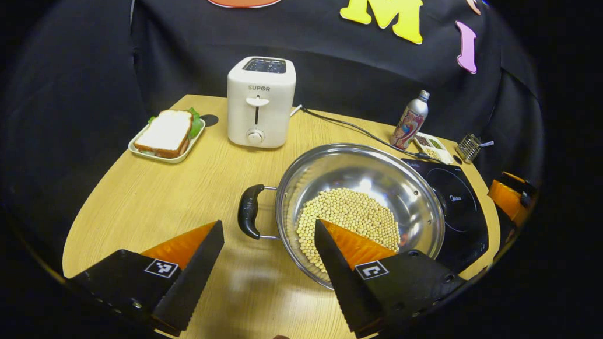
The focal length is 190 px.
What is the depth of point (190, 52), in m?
0.491
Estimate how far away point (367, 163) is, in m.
0.286
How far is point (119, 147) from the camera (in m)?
0.496
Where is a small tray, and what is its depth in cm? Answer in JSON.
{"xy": [149, 155], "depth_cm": 27.8}
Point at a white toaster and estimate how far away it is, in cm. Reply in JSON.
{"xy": [262, 76], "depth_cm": 28.4}
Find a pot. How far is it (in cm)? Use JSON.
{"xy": [340, 165], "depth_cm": 28.7}
